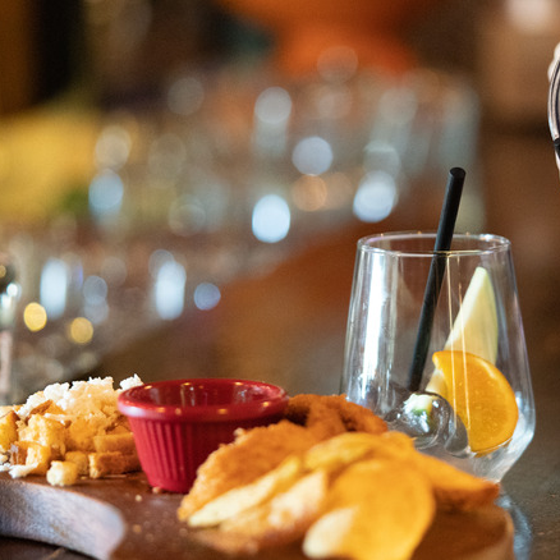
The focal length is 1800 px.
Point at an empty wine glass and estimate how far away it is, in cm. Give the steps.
Position in the image: (441, 348)
Edge pixels: (395, 233), (492, 478)
Apparent size = √((492 − 395)² + (478 − 233)²) = 264 px
True size ≈ 11.6 cm
Depth = focal length × true size ÷ apparent size = 1800 × 11.6 ÷ 264 = 79.1 cm
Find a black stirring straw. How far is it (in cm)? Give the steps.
Position in the image: (436, 275)
Edge pixels: (411, 390), (459, 168)
Apparent size = √((459 − 411)² + (390 − 168)²) = 227 px
True size ≈ 10.0 cm
Depth = focal length × true size ÷ apparent size = 1800 × 10.0 ÷ 227 = 79.3 cm
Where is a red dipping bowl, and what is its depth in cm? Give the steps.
Position in the image: (193, 422)
Edge pixels: (134, 444), (283, 390)
Apparent size = √((283 − 134)² + (444 − 390)²) = 158 px
True size ≈ 6.6 cm
Depth = focal length × true size ÷ apparent size = 1800 × 6.6 ÷ 158 = 75.2 cm
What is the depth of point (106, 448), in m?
0.79
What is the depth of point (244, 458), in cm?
71.0
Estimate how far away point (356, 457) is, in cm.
68.9
